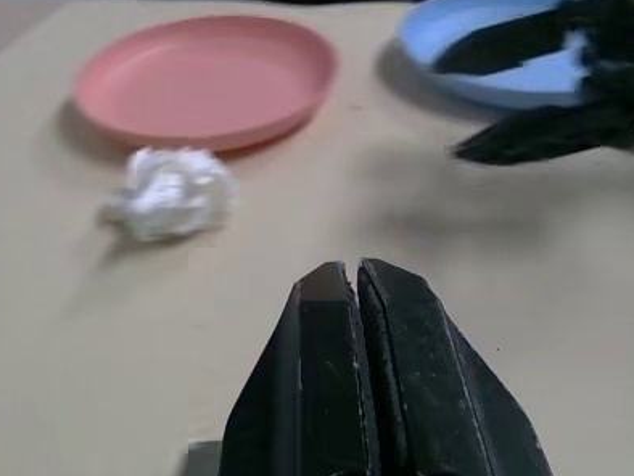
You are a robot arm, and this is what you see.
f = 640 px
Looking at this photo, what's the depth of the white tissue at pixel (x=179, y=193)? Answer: About 327 mm
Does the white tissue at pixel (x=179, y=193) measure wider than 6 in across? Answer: No
